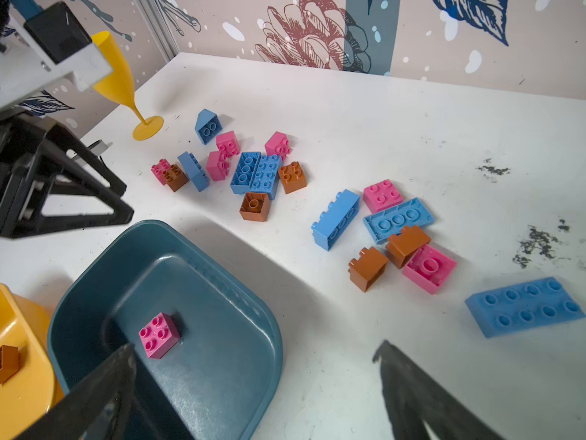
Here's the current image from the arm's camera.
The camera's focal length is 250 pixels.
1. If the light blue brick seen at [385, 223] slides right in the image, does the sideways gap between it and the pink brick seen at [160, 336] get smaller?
no
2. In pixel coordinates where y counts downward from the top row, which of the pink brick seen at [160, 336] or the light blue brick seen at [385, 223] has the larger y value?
the pink brick
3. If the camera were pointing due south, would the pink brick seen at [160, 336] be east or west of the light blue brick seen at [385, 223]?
east
